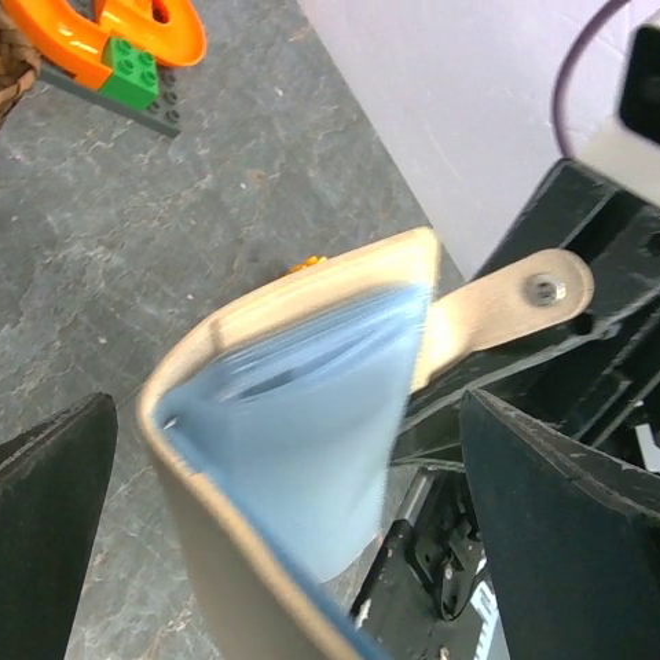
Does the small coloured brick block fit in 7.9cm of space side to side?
Yes
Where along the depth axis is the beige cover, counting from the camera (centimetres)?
13.8cm
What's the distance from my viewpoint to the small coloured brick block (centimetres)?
35.7cm
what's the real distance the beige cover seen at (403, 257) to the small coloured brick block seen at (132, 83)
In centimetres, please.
28.4cm
